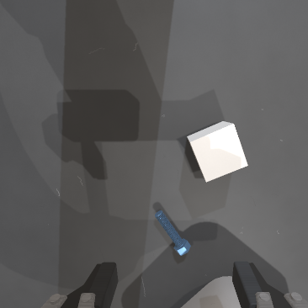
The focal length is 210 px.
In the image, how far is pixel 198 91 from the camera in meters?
0.159

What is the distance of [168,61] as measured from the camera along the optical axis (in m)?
0.157

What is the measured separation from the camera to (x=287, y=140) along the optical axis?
16.0 centimetres

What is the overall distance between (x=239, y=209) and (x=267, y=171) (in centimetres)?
4.1

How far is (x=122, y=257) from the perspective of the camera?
195 millimetres

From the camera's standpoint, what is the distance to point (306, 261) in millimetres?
179

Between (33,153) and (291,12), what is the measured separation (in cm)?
21.8

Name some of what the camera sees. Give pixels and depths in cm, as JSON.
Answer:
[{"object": "bolt", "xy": [171, 231], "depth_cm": 17.5}, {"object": "block", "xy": [218, 150], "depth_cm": 13.6}]

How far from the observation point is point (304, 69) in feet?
0.489

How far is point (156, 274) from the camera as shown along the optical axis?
0.196 metres

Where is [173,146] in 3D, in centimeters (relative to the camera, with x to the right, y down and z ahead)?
(1.7, -0.5, 16.9)

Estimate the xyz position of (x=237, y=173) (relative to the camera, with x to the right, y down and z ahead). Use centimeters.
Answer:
(7.1, 1.7, 16.9)

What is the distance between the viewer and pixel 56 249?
0.652 feet
